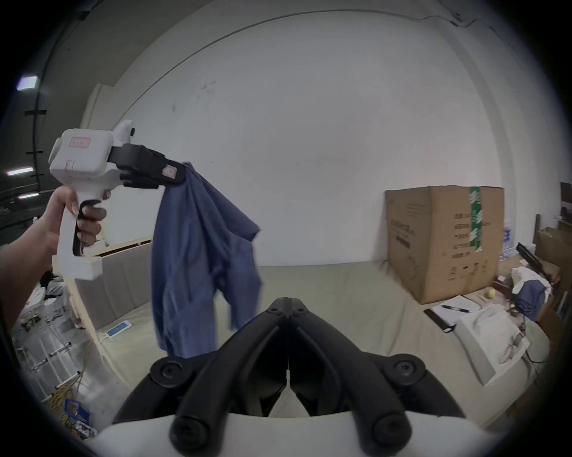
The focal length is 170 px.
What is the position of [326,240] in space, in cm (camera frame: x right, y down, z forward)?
(29.2, 8.7, 120.7)

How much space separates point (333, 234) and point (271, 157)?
735 mm

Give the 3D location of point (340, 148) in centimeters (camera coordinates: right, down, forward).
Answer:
(38.3, -57.2, 107.1)

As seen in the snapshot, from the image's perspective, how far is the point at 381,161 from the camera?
3.311ft

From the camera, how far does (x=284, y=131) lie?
114.8 cm

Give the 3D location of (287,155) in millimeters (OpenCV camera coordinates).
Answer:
(9, -545, 1176)

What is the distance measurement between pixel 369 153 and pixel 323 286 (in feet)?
3.07

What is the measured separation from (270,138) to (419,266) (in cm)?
126.1

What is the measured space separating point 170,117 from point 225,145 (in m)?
1.03

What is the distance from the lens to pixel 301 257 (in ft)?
4.18

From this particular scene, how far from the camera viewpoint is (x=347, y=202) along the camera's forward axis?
1.13 metres

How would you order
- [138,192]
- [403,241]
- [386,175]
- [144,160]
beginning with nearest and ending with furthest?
[144,160] → [403,241] → [386,175] → [138,192]

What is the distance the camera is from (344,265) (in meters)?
1.13

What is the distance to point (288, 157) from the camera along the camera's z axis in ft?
3.85

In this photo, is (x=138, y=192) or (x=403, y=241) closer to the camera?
(x=403, y=241)

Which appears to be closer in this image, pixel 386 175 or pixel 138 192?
pixel 386 175

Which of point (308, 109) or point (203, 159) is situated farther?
point (203, 159)

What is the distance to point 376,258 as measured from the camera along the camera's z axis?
1.13 meters

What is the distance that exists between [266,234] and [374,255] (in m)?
0.84

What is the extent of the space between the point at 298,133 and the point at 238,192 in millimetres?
659

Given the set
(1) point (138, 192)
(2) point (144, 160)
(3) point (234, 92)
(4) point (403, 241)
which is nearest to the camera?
(2) point (144, 160)

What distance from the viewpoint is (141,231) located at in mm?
1760

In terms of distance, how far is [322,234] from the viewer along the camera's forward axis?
1.21 metres
